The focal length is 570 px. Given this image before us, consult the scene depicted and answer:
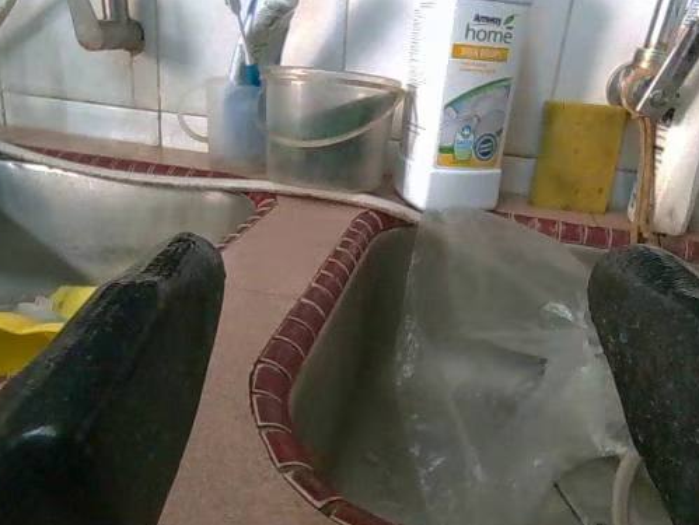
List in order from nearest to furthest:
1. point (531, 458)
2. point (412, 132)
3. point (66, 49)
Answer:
point (531, 458), point (412, 132), point (66, 49)

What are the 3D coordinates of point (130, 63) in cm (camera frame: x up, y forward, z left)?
(20.2, 56.4, 22.2)

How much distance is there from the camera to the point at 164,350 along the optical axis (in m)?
0.073

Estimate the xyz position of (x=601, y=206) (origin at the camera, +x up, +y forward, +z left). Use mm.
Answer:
(49, 484, -219)

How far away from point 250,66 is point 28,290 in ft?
1.050

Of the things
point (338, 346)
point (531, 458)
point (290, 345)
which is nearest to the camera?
point (290, 345)

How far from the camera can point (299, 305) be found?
11.81 inches

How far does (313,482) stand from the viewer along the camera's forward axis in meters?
0.190

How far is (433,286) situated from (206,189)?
0.214 meters

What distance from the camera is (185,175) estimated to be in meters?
0.504

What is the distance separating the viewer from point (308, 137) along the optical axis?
0.430m

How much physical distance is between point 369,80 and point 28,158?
0.334 metres

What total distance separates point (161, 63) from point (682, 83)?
0.463m

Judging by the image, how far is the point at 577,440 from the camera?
0.386 meters

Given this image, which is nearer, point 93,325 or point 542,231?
point 93,325

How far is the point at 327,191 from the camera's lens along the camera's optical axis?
45.2cm

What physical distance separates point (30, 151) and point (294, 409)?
43.1 centimetres

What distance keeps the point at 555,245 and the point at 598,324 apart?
35.2 cm

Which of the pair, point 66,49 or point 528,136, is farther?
point 66,49

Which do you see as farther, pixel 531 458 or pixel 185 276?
pixel 531 458

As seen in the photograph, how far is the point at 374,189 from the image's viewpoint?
0.464 metres

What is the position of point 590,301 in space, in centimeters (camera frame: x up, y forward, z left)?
(-0.7, 10.3, -4.4)

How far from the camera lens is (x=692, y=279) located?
81 mm
